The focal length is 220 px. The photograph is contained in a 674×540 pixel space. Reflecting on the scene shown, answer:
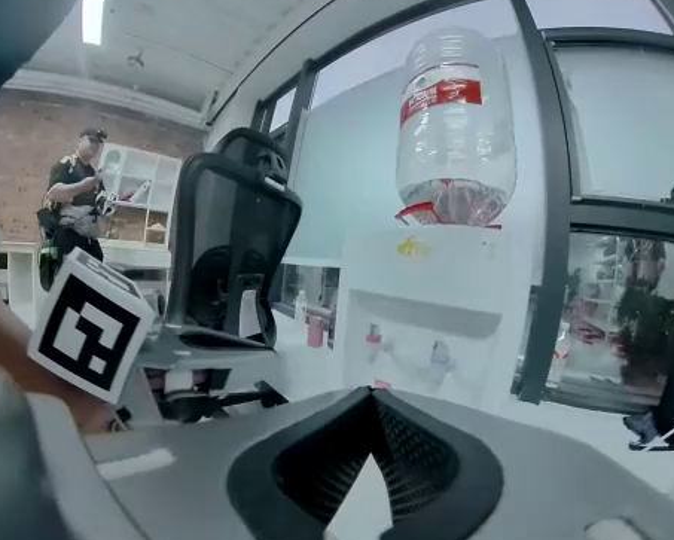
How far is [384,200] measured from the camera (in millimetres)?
1073

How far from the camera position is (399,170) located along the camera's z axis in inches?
16.18

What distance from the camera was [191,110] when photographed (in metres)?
2.240

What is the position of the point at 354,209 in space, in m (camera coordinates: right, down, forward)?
(0.092, -0.332, 1.205)

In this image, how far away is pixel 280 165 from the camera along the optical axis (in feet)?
2.352

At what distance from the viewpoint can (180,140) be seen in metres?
2.373

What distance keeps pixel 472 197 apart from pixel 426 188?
0.258 ft

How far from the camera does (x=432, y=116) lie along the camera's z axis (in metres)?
0.325

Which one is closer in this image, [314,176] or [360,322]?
[360,322]

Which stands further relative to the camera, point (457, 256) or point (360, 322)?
point (360, 322)

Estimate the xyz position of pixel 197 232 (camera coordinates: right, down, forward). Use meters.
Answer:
(-0.370, -0.100, 0.561)

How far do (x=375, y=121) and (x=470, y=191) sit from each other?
41.96 inches

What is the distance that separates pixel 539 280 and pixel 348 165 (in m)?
1.103

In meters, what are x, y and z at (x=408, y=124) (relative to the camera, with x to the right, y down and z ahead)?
(0.126, -0.278, 0.373)

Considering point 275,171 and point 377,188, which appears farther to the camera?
point 377,188

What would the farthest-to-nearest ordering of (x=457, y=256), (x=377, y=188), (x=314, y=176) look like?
(x=314, y=176) → (x=377, y=188) → (x=457, y=256)

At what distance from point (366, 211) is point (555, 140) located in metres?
0.874

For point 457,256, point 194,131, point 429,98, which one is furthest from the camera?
point 194,131

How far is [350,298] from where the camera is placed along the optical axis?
1.289 feet

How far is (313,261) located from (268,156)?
0.794 m

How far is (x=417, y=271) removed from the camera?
0.990ft

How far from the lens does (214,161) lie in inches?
20.83

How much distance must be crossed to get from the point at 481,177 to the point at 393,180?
78.4 cm
